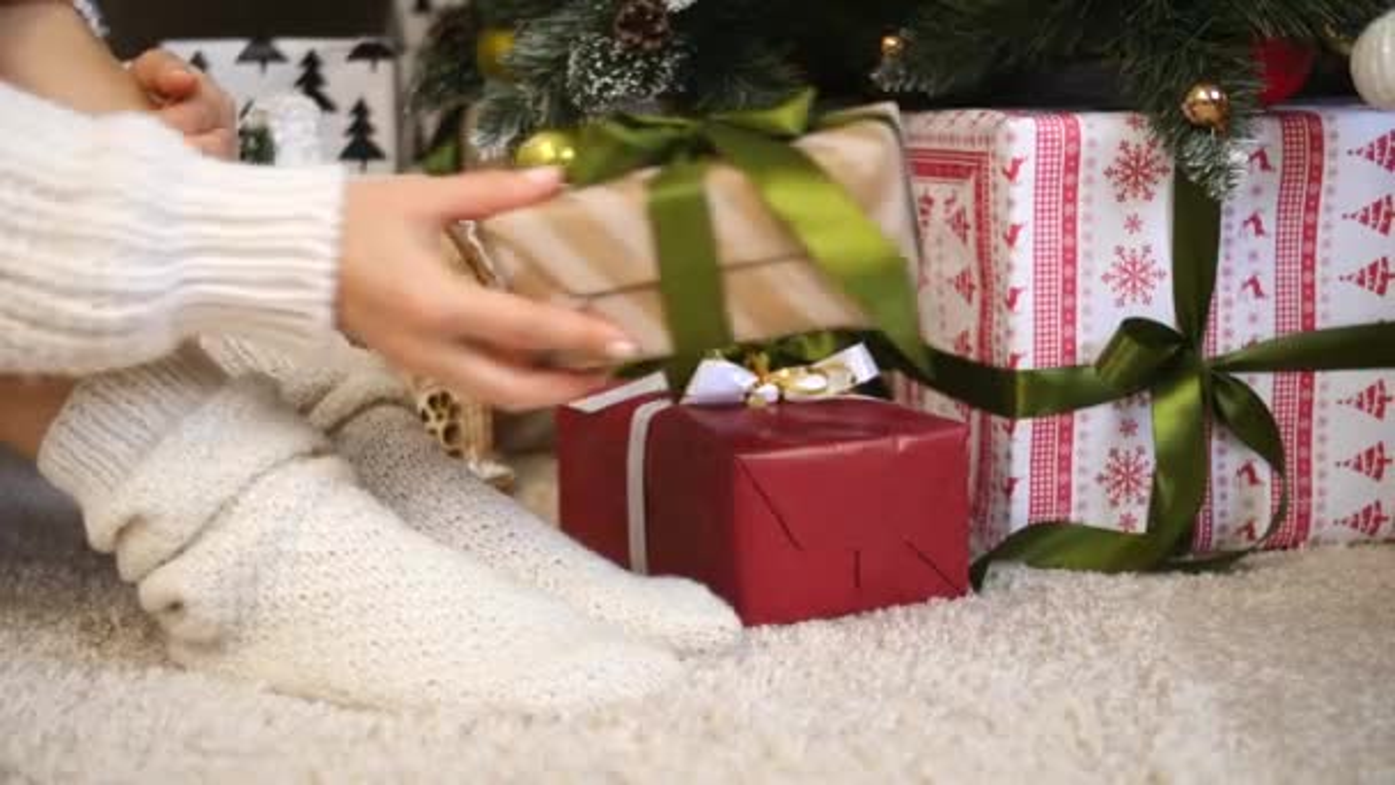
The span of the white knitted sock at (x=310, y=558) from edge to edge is 96 mm.
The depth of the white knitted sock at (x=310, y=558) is 1020 mm.
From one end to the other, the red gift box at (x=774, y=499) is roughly 192 mm.
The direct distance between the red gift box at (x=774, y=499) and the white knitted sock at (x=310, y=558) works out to 218 mm.
